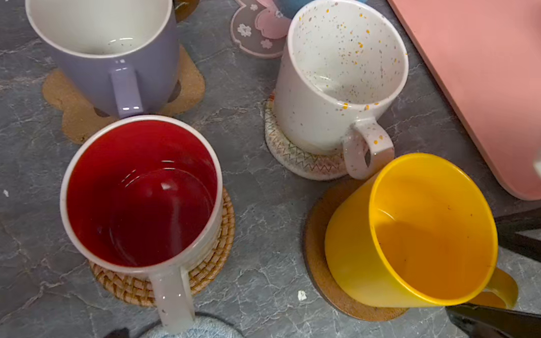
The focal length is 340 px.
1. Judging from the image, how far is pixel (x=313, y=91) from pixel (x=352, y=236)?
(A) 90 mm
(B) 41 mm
A
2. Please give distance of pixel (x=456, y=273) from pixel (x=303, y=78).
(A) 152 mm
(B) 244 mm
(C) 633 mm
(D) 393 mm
A
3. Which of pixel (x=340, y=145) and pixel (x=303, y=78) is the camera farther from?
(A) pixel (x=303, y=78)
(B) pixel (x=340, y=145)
B
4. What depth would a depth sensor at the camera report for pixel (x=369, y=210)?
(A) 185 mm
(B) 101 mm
A
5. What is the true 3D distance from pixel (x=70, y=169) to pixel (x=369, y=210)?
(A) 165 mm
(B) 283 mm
A
